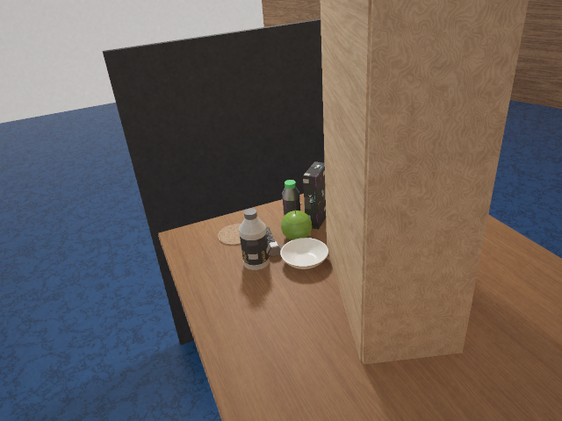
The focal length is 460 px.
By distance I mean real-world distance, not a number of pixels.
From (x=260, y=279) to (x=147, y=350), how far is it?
3.616ft

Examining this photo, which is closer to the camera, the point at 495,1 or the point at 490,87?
the point at 495,1

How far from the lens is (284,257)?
110.2 centimetres

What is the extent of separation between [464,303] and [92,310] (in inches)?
74.08

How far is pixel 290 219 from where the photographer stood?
1157mm

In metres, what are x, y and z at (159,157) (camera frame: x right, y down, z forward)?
(-0.411, -0.179, 1.538)

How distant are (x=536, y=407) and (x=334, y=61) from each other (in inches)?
26.12

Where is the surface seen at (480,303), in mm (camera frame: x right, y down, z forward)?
(417, 193, 951)

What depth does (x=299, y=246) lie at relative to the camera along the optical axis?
3.768 ft

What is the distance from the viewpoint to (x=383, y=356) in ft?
2.728

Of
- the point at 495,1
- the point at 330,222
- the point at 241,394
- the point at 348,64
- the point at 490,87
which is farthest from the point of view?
the point at 330,222

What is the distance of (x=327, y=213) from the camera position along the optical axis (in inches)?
42.79

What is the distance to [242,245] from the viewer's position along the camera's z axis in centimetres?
107.9

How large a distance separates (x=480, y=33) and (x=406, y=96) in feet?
0.364

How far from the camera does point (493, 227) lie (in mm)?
1182

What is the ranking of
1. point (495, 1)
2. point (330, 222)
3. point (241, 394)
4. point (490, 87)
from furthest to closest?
1. point (330, 222)
2. point (241, 394)
3. point (490, 87)
4. point (495, 1)

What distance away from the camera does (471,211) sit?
0.685 m

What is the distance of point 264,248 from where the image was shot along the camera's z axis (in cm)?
108.5

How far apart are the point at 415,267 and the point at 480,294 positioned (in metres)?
0.332

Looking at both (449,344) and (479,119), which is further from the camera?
(449,344)

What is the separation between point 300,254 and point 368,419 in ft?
1.524

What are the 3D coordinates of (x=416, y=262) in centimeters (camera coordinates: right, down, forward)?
(21.6, 8.3, 72.6)
